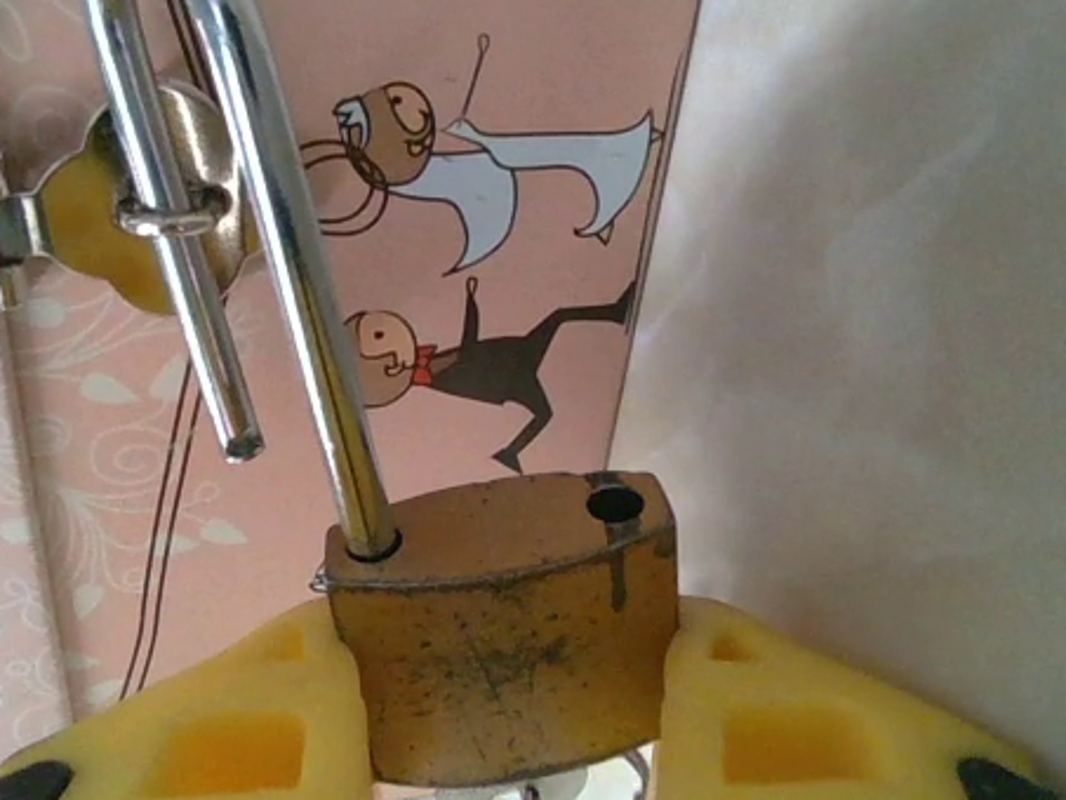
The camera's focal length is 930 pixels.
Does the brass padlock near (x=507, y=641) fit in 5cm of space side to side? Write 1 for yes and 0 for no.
1
